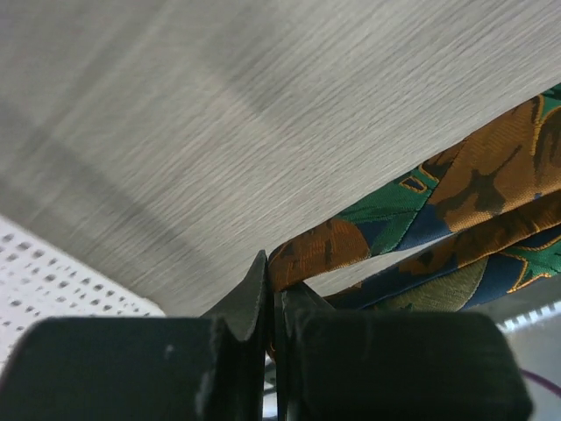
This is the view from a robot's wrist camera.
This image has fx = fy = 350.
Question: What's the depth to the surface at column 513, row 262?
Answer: Approximately 108 millimetres

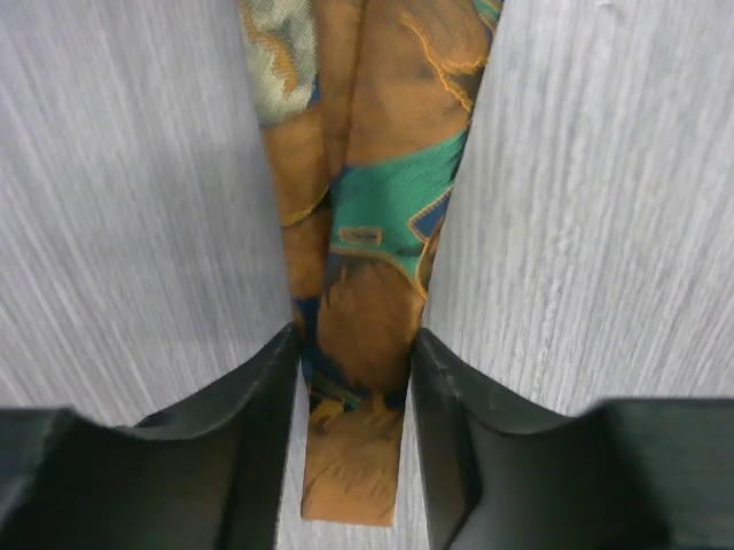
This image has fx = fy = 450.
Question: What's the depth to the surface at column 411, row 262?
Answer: Approximately 113 millimetres

